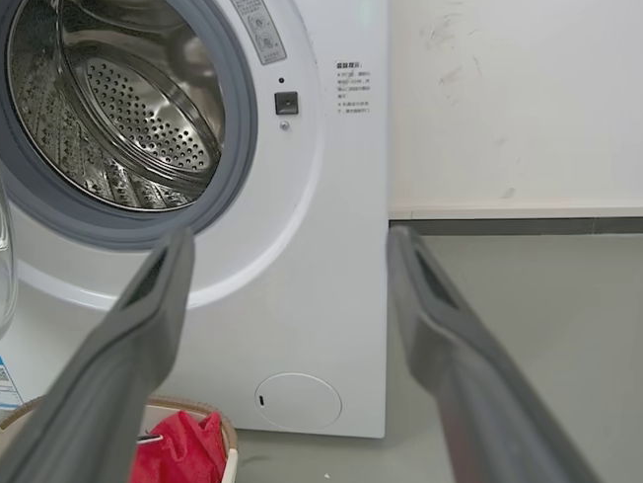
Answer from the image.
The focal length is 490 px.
more remote of the surface at (x=408, y=190) and the surface at (x=577, y=294): The surface at (x=408, y=190).
camera depth of the surface at (x=619, y=436): 69.6 centimeters.
the surface at (x=602, y=43) depth estimate: 94.4 centimeters.
the surface at (x=608, y=426) depth: 71.0 centimeters.
the surface at (x=495, y=297) range from camera: 97.3 centimeters.
